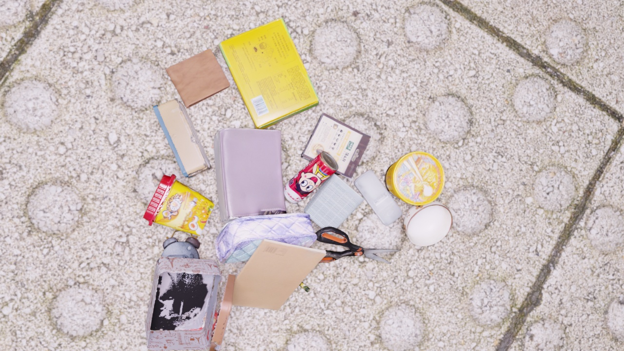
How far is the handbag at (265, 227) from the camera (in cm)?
95.1
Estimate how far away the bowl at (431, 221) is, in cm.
104.7
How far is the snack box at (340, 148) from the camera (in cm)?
104.1
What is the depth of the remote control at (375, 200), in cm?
106.6
